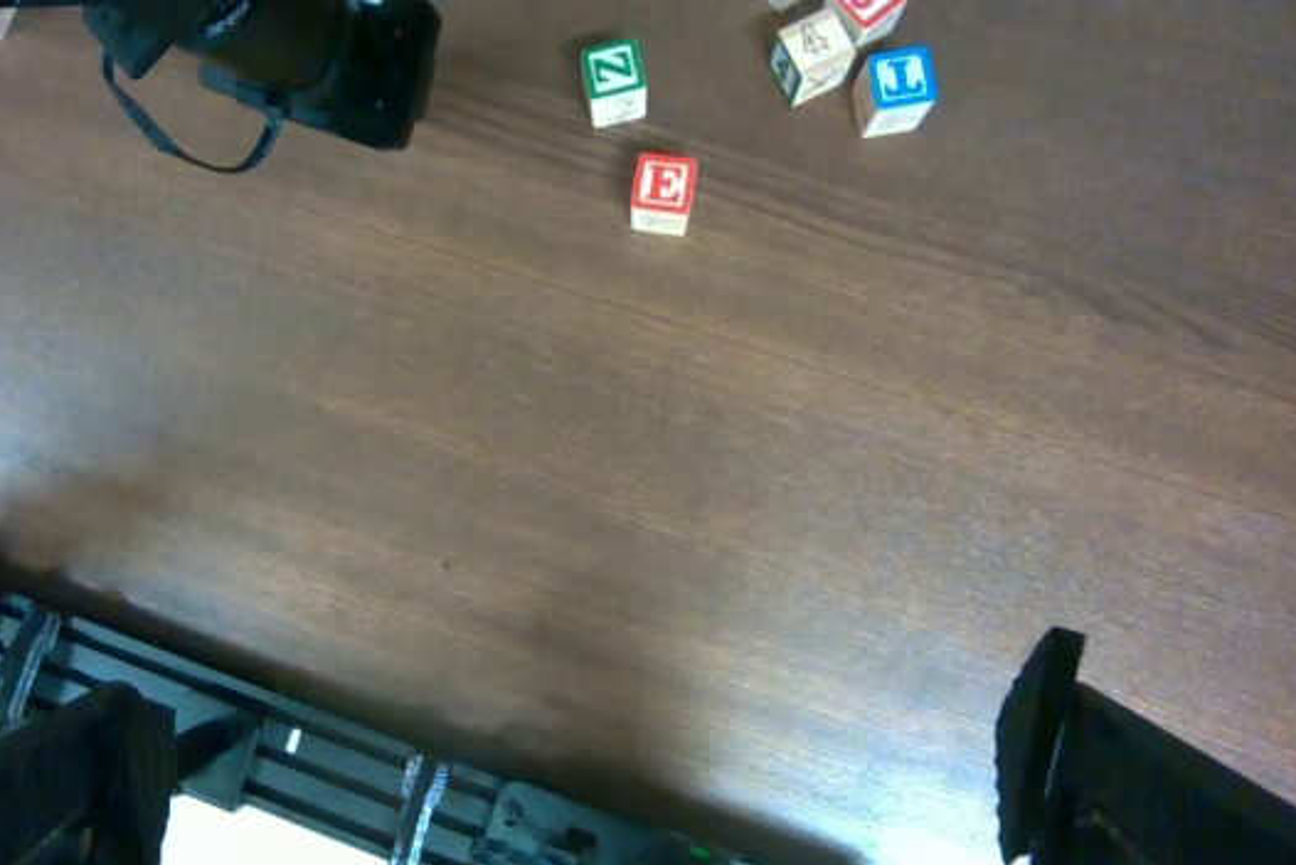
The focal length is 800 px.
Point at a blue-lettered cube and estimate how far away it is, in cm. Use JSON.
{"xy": [893, 89], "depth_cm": 40.5}
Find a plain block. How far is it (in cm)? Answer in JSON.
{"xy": [811, 57], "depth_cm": 41.2}
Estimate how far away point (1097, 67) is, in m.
0.43
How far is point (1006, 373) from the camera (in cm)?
41.4
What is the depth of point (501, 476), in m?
0.44
